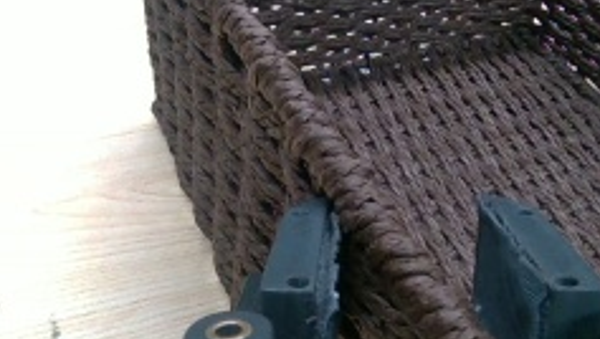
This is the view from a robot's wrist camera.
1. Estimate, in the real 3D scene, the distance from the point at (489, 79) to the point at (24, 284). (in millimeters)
269 millimeters
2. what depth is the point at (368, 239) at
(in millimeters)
89 millimeters
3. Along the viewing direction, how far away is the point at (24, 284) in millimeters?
216 millimeters
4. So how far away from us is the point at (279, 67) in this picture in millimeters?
130 millimeters
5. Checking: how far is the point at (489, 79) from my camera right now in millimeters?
332 millimeters
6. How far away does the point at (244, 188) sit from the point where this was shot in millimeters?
175 millimeters
